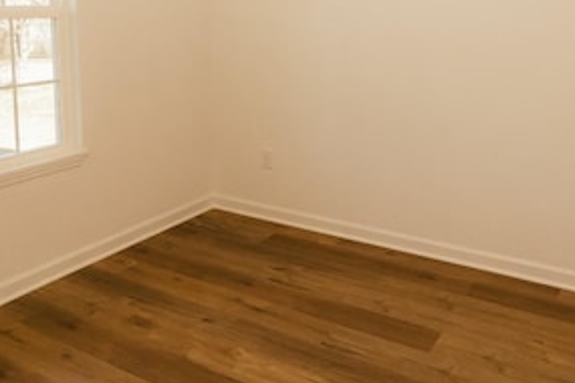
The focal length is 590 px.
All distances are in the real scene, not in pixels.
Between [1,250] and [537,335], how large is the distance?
2.40 m

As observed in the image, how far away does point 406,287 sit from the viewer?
3.01 m

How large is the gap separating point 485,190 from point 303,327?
1.19 m

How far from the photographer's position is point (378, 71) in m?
3.22

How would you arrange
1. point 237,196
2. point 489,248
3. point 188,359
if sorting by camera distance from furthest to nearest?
point 237,196
point 489,248
point 188,359

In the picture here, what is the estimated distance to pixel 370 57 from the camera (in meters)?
3.22

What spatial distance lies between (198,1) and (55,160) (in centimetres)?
137

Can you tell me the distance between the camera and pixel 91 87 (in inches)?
120

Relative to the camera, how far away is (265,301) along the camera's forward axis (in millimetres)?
2894

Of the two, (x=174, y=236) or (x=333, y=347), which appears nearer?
(x=333, y=347)

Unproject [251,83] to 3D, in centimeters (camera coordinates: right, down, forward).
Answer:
(-23, -69, 371)

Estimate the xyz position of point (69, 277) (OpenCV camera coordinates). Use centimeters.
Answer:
(-110, 42, 312)

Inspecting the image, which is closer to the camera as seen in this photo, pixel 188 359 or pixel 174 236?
pixel 188 359

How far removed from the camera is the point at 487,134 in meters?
3.01

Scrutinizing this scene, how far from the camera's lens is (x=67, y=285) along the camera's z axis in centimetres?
304

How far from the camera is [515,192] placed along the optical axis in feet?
9.90

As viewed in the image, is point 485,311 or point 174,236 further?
point 174,236

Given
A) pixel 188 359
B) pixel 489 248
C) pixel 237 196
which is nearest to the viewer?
pixel 188 359

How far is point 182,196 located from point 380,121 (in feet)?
4.49

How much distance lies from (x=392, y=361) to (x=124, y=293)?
131 centimetres

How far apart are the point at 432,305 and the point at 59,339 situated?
163 cm

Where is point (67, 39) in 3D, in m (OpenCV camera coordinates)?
(-1.12, -0.78, 2.93)

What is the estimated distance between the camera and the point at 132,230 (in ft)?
11.5
